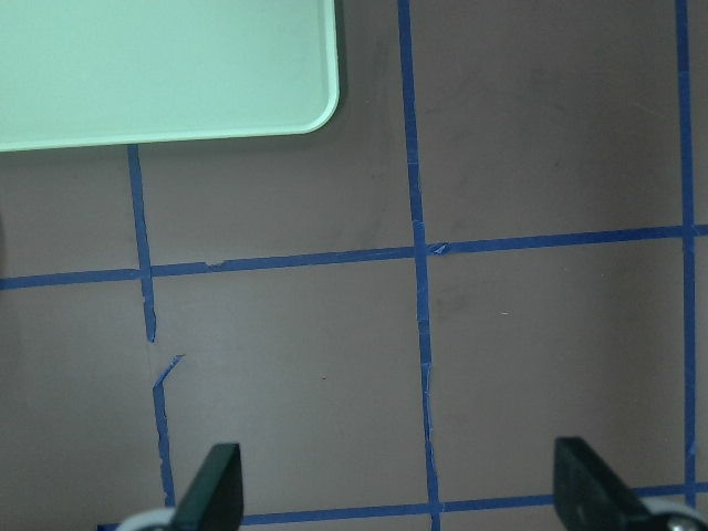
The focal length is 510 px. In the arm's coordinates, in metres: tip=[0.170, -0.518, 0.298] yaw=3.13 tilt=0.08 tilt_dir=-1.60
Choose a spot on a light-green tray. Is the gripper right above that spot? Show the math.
Light-green tray: pixel (96, 72)
Where the gripper would land: (372, 323)
Gap right in the image ≈ -0.231 m
Gap up in the image ≈ 0.224 m
Image right, in the arm's axes = (cos(yaw), sin(yaw)) = (cos(3.13), sin(3.13)) = (-1.000, 0.012)
Image up, in the arm's axes = (-sin(yaw), cos(yaw)) = (-0.012, -1.000)
Move = gap right * image right + gap up * image up = -0.231 * (-1.000, 0.012) + 0.224 * (-0.012, -1.000) = (0.228, -0.227) m
New position = tip + move = (0.170, -0.518) + (0.228, -0.227) = (0.398, -0.745) m
Length of the move = sqrt(0.228^2 + (-0.227)^2) = 0.322 m
Lined up (within 0.02 m)? 0.322 >= 0.02, so no
